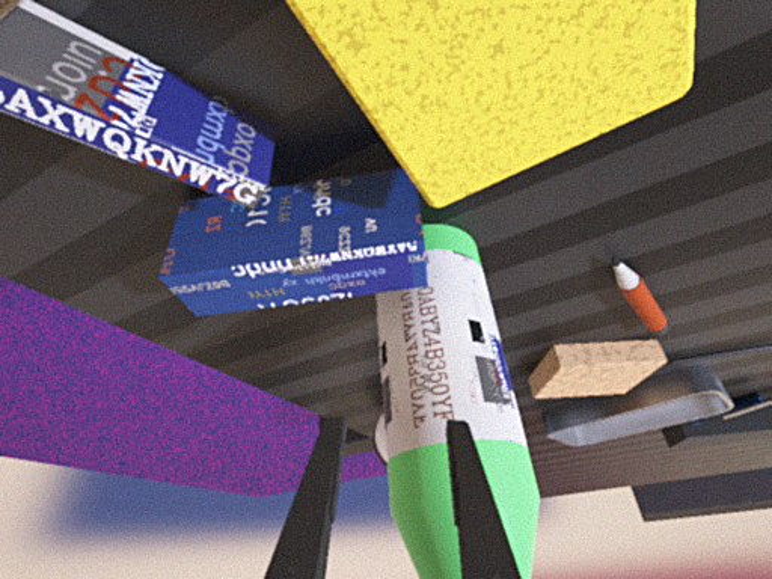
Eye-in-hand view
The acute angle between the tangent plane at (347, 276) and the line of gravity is 90°.
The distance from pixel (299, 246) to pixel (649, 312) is 21.1 centimetres.
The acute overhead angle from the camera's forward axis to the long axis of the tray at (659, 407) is 48°.
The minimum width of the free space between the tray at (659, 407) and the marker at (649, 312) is 11.2 centimetres.
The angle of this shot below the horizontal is 35°.
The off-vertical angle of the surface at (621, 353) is 0°.
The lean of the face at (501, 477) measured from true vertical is 0°.
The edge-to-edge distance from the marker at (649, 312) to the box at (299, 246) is 10.4 centimetres.
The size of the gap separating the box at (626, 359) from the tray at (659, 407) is 3.6 centimetres.
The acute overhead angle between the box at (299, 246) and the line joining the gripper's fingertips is 6°.
